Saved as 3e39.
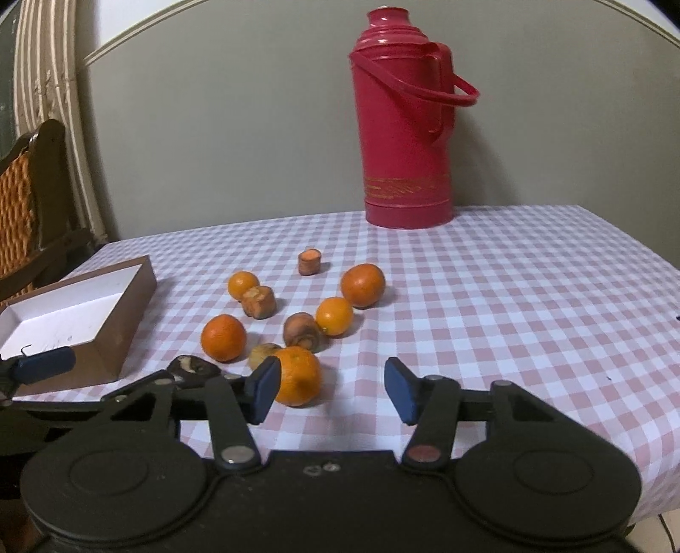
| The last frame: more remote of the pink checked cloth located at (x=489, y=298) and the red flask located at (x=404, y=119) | the red flask |
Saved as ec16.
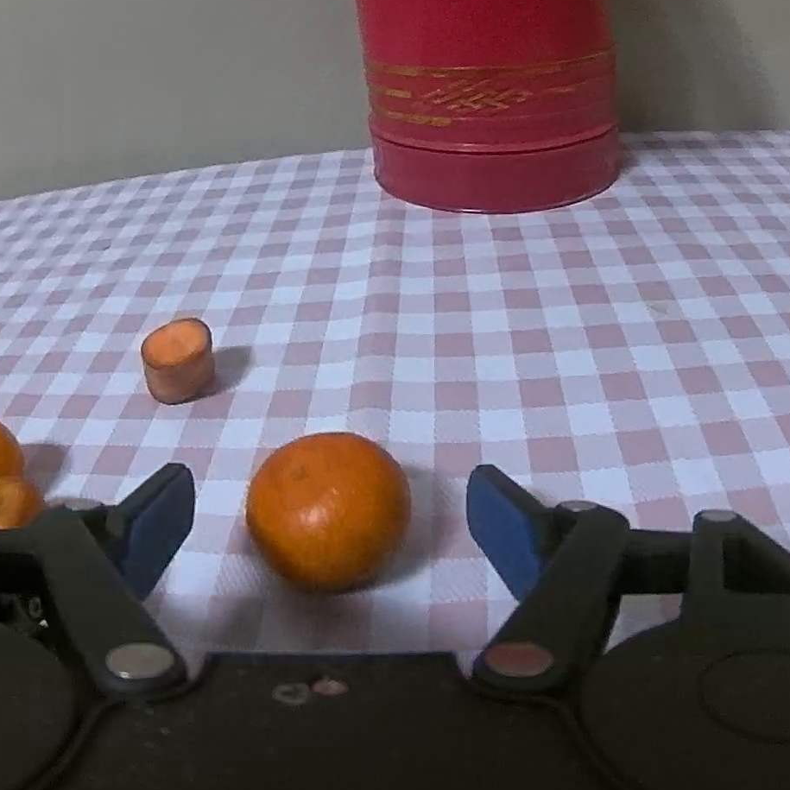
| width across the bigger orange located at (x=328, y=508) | 1.6 in |
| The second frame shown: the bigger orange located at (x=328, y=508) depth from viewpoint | 5.6 in |
